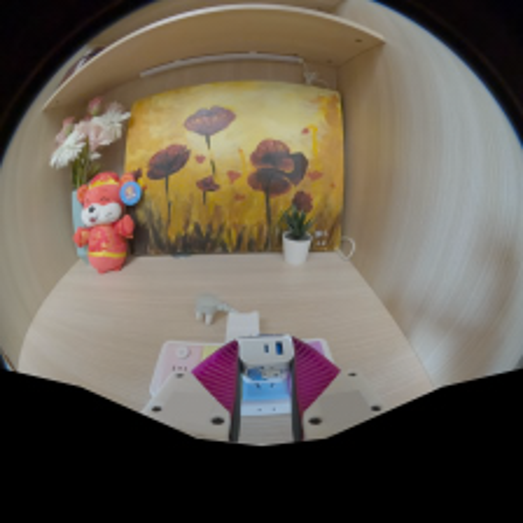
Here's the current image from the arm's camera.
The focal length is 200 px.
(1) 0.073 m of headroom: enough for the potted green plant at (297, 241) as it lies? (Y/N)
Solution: N
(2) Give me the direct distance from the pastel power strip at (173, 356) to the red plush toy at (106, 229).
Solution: My estimate is 0.327 m.
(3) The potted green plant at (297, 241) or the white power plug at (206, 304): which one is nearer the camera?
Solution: The white power plug is closest.
